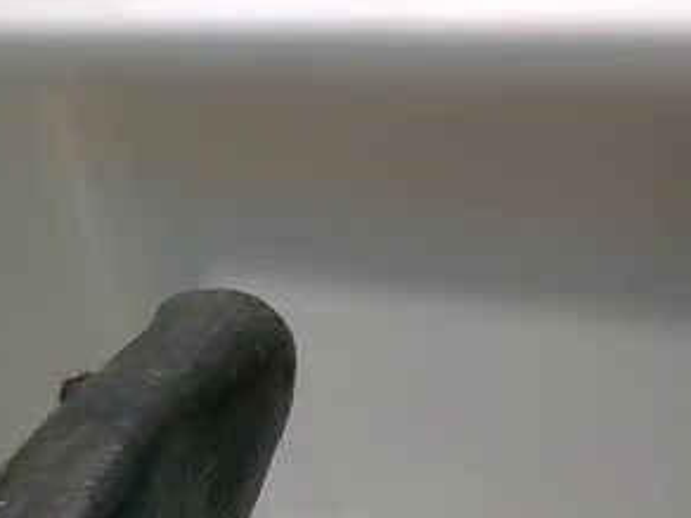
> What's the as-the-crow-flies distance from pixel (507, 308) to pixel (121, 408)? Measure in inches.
approximately 4.9 inches
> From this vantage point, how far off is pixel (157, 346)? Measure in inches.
approximately 3.5 inches
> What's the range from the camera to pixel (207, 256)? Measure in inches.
approximately 9.1 inches
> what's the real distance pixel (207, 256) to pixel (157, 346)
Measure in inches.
approximately 5.7 inches
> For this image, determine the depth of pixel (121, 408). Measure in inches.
approximately 2.9 inches
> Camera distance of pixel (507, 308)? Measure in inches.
approximately 7.5 inches
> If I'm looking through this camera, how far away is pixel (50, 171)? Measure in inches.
approximately 9.4 inches
